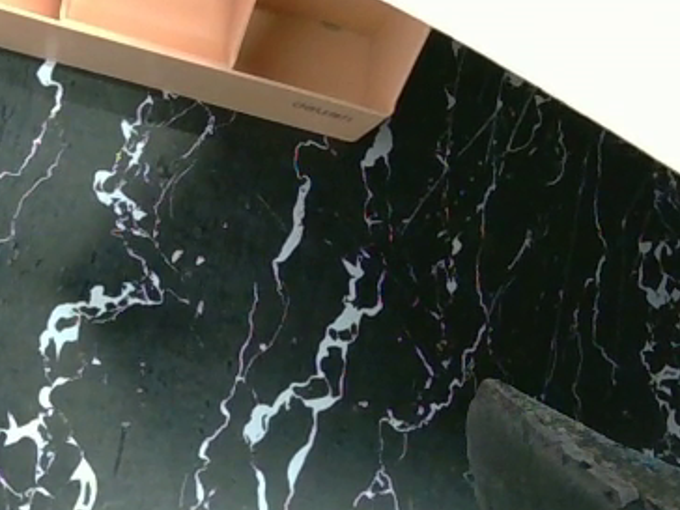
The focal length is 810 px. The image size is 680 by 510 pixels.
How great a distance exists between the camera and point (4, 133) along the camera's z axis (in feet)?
1.221

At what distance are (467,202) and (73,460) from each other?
25.0 cm

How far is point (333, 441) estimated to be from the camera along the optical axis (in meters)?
0.409

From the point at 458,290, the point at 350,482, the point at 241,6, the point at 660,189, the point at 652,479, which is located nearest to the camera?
the point at 652,479

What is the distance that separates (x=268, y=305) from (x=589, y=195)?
0.207 meters

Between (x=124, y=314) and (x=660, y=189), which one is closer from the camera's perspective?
(x=124, y=314)

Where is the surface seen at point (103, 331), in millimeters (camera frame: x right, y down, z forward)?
(-113, 36, 375)

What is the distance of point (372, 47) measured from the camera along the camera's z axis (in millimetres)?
442

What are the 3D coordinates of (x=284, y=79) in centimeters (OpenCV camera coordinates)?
(-3.0, -9.2, 42.8)

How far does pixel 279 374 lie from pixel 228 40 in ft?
0.543

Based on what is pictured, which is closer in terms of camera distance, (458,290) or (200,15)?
(200,15)

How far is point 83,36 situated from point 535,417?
30.6cm

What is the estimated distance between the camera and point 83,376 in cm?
36.7

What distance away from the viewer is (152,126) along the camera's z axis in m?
0.400

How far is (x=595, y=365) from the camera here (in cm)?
47.4

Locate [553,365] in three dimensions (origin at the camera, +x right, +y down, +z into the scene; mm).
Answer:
(117, 61, 464)

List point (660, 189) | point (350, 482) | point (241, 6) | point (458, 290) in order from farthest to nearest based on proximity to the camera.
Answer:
1. point (660, 189)
2. point (458, 290)
3. point (350, 482)
4. point (241, 6)

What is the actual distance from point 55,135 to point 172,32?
7.6 centimetres

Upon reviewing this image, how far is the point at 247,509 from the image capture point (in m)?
0.387

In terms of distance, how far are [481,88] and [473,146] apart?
0.035 meters

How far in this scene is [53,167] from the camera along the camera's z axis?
37.8cm

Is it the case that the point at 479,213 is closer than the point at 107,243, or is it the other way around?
the point at 107,243

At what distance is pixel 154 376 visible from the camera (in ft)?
1.247
